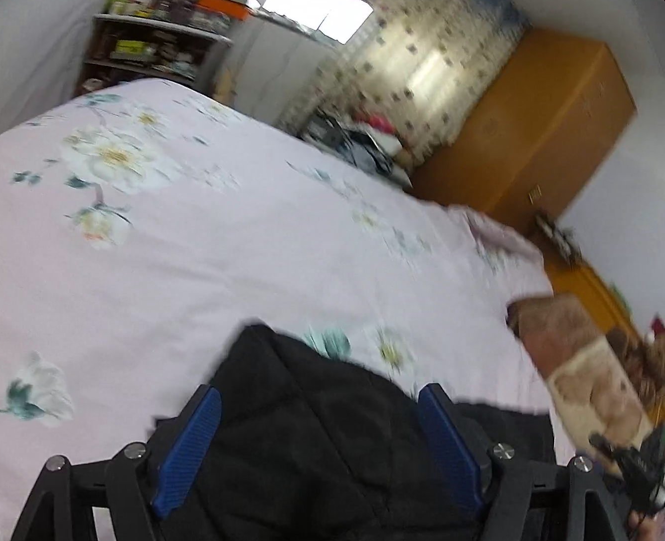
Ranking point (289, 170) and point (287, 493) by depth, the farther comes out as point (289, 170).
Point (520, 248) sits 117.0 cm from the camera.
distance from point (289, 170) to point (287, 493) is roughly 68.7 cm
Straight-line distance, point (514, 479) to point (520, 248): 136.8 cm.
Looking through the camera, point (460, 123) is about 168.6 cm away.
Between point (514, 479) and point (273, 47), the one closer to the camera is point (514, 479).
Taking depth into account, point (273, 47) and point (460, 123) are 121.2 cm apart.
